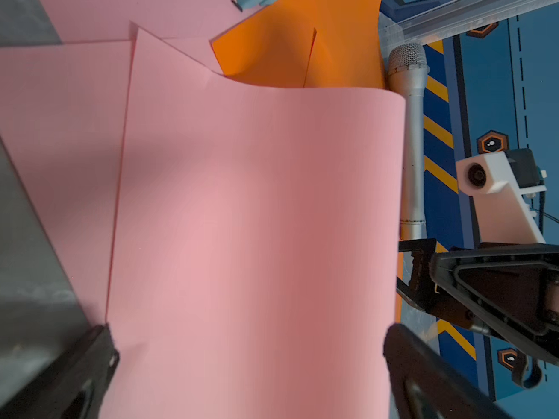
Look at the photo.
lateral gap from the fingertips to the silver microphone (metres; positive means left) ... -0.195
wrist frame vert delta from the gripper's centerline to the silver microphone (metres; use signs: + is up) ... 0.040
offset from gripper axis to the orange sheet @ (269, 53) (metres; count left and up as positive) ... [-0.012, 0.072]
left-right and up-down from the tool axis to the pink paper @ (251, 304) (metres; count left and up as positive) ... [-0.001, -0.033]
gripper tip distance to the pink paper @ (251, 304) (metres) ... 0.054
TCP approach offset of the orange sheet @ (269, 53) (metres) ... 0.129
